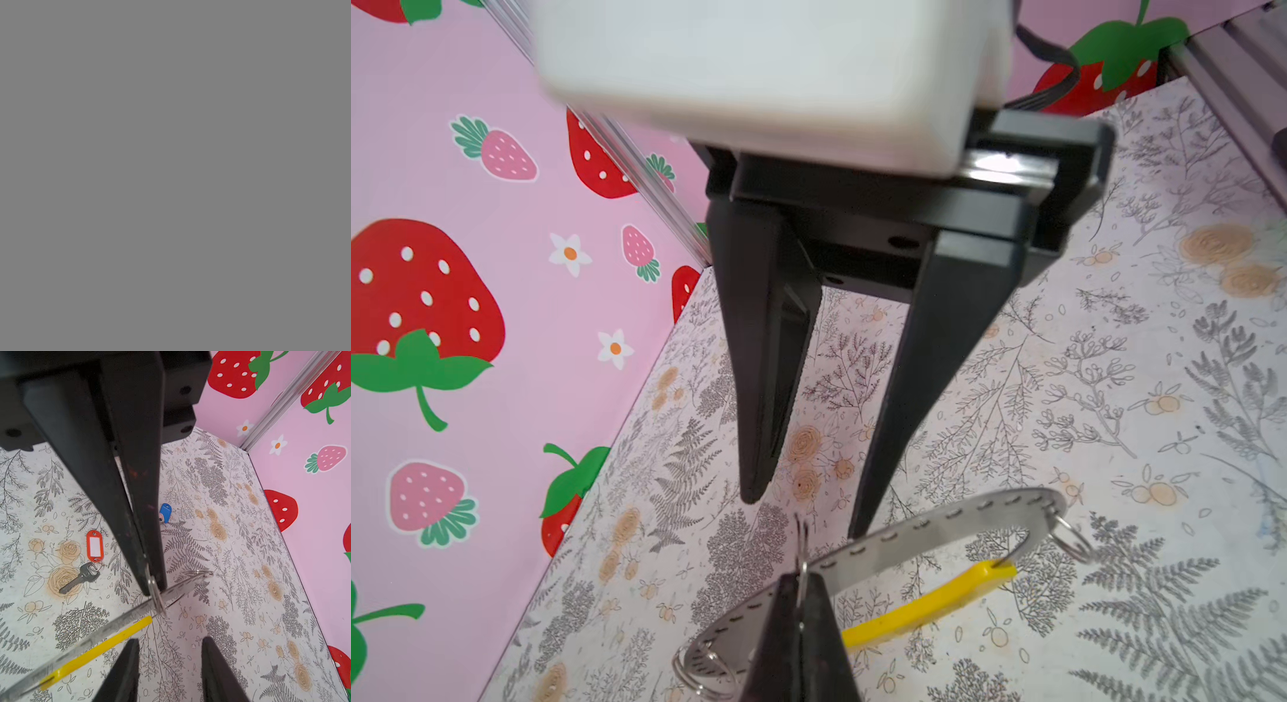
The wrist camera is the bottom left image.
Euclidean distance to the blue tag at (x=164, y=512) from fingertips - 32 centimeters.
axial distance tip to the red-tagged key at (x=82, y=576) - 16 centimeters.
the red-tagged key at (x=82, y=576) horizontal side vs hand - Left.
